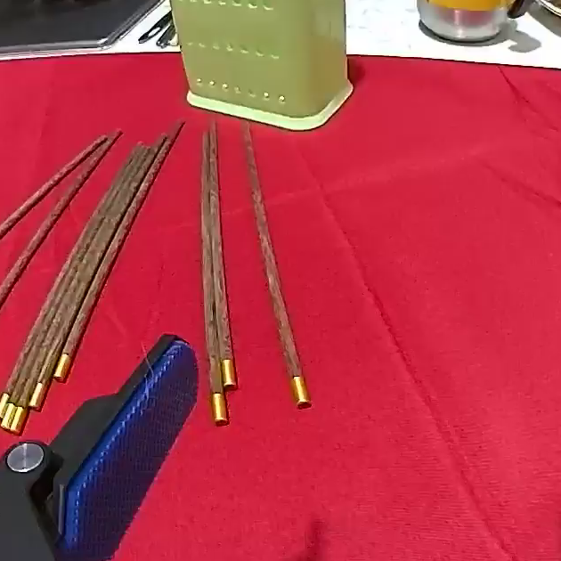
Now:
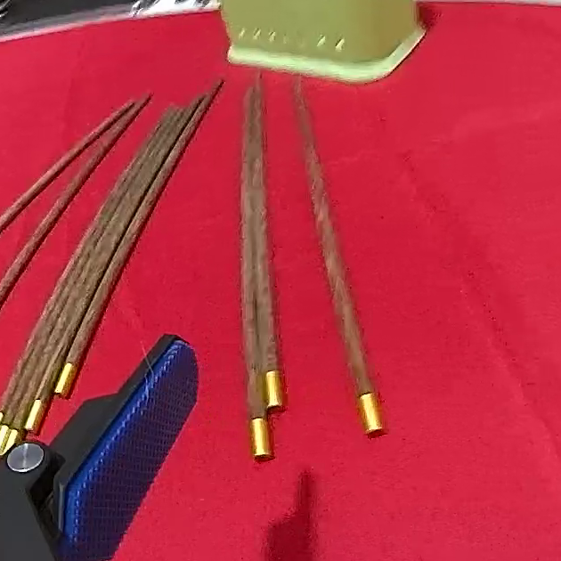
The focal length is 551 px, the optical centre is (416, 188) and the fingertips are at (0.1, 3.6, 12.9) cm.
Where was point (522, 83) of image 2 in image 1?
[433, 136]
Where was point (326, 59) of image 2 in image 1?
[270, 110]
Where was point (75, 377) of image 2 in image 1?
[69, 365]
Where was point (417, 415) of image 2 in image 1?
[334, 394]
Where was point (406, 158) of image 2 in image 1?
[333, 198]
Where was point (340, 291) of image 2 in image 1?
[278, 302]
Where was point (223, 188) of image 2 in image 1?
[186, 214]
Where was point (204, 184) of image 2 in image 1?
[170, 209]
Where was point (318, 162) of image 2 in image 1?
[262, 199]
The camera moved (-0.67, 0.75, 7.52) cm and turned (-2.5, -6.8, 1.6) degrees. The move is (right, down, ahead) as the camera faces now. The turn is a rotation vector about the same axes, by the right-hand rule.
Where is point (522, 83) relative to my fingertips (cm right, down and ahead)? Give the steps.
Match in image 1: (433, 136)
Lens distortion: too large to triangulate
Estimated depth ≈ 34.2 cm
Right of the camera ≈ 6.7 cm
Down from the camera ≈ -6.7 cm
From the fingertips = (right, down, depth) − fingertips = (6.7, -6.7, 34.2) − (0.1, 3.6, 12.9) = (6.6, -10.3, 21.3) cm
If I closed now, would that point be between the fingertips? no
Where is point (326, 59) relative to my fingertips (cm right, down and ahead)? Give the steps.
Match in image 1: (270, 110)
Lens distortion: small
Without the rotation = (270, 110) rotated by (2.5, 6.8, -1.6) degrees = (335, 91)
Parallax in y = 91 − 59 = 32 px
Pixels from centre = 91 − 188 = -97 px
Depth = (focal length × move down − pixels from centre × move ahead) ÷ parallax = (551 × 0.75 − (-97) × 7.52) ÷ 32 = (413.25 − (-729.44)) ÷ 32 = 1142.69 ÷ 32 = 35.7 cm
Right of the camera ≈ -6.0 cm
Down from the camera ≈ -8.6 cm
From the fingertips = (right, down, depth) − fingertips = (-6.0, -8.6, 35.7) − (0.1, 3.6, 12.9) = (-6.1, -12.2, 22.8) cm
If I closed now, would that point be between the fingertips? no
